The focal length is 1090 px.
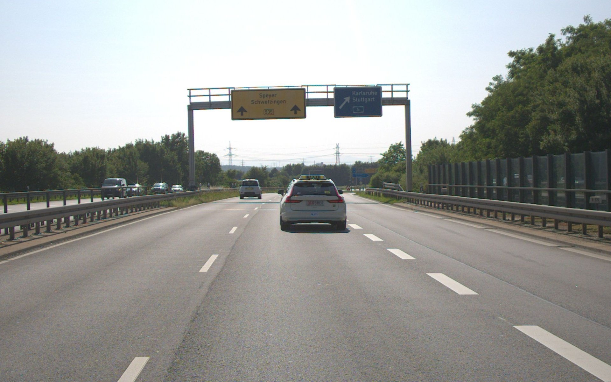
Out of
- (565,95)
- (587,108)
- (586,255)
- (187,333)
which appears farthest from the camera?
(565,95)

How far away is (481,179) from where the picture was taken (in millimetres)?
47414

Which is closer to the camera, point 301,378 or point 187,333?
point 301,378

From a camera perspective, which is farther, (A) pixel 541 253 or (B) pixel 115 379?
(A) pixel 541 253

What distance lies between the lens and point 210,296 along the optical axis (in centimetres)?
1406

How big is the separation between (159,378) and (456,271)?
10018 millimetres

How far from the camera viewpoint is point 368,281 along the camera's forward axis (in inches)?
630

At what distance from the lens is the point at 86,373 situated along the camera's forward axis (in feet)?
28.1

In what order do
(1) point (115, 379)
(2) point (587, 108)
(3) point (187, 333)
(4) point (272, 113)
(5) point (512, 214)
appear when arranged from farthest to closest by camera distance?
(4) point (272, 113) → (2) point (587, 108) → (5) point (512, 214) → (3) point (187, 333) → (1) point (115, 379)

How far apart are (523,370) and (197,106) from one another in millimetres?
68816

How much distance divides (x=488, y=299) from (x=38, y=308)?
551cm

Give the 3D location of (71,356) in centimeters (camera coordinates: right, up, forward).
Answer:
(-201, -145, 941)

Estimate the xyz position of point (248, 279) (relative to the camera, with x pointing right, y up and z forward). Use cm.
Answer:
(-82, -136, 1625)

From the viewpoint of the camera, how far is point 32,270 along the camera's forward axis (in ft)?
57.7

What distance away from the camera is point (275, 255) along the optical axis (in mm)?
21052

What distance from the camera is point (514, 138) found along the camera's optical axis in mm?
66536

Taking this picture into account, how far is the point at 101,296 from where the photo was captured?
14044 mm

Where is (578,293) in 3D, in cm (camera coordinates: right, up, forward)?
(361, -139, 1432)

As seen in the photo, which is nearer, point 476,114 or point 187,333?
point 187,333

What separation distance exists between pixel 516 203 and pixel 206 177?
4556cm

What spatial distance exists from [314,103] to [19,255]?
5661cm

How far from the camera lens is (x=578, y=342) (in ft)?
33.1

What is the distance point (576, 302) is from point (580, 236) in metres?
13.4
